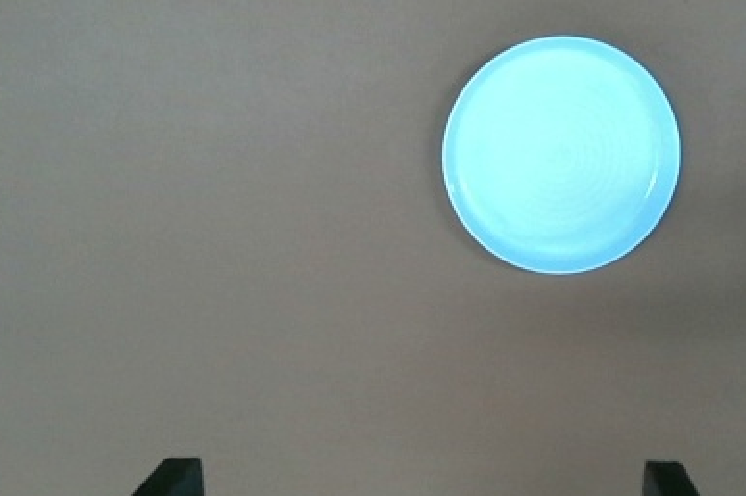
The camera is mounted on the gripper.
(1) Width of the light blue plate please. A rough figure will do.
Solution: 19 cm
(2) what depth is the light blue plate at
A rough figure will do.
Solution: 60 cm
